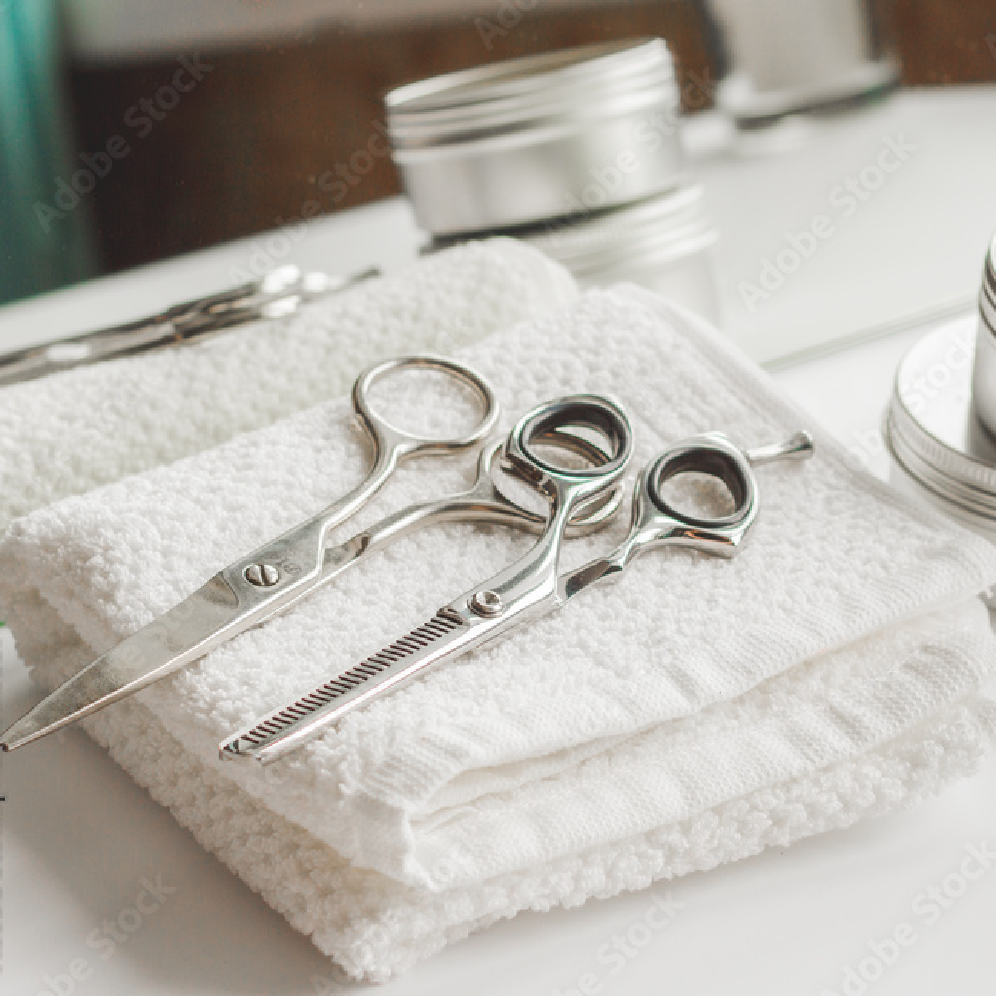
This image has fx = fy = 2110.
Q1. Give the 3D distance separating the hair cutting scissors near <306, 554> and the tin lid near <986, 458>. (Unit: centimetres)
A1. 17.1 cm

Q2. Need to know how long the textured terry towel near <560, 691> is before moving on. (Unit: centimetres)
A2. 20.8 cm

Q3. Find the depth of the hair cutting scissors near <306, 554>. (Unit: centimetres)
A3. 47.2 cm

Q4. Of the textured terry towel near <560, 691> and the tin lid near <986, 458>, which sits deeper in the scene?
A4. the tin lid

